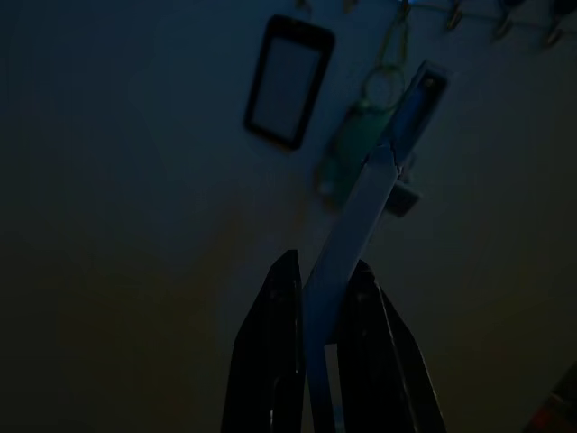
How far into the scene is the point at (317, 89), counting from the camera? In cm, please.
In camera coordinates, the point at (317, 89) has a depth of 31.7 cm.
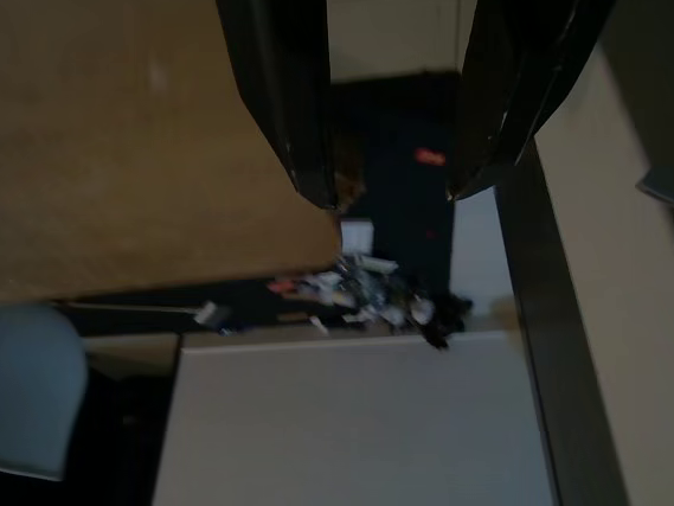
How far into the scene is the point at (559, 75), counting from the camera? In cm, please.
In camera coordinates, the point at (559, 75) has a depth of 6.8 cm.
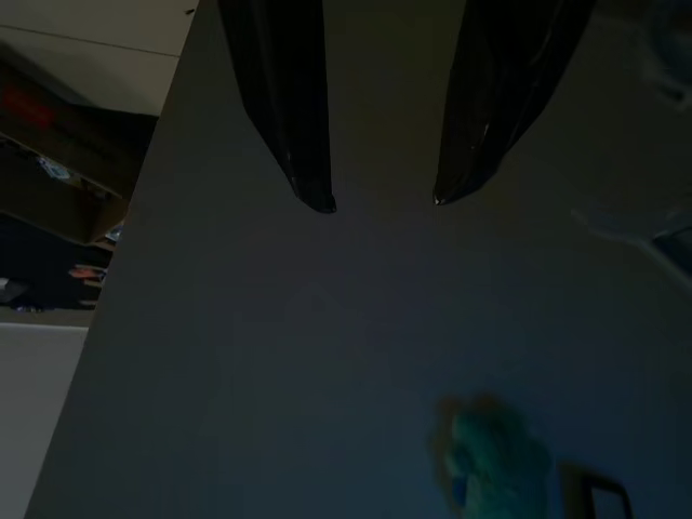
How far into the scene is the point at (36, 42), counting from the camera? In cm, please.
In camera coordinates, the point at (36, 42) has a depth of 90.2 cm.
